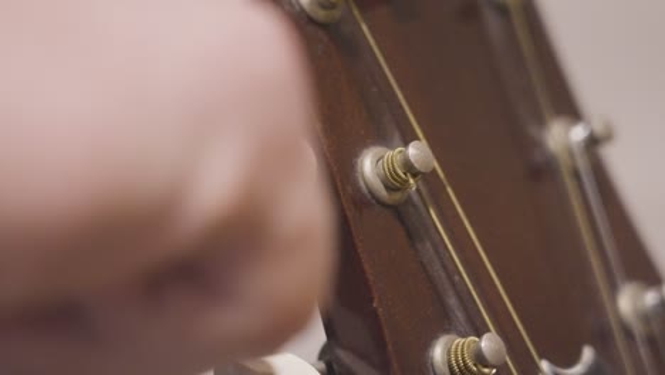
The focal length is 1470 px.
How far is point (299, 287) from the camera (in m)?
0.202
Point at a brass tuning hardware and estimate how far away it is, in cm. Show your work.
Location: (394, 171)
Endpoints: (363, 183), (432, 155)
Size in the image = sqrt((432 - 363)**2 + (183 - 155)**2) = 74 px
Actual size ~ 1.6 cm
Distance = focal length * actual size / size in the image = 1470 * 1.6 / 74 = 31.8 cm
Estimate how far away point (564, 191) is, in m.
0.398
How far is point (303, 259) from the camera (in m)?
0.202
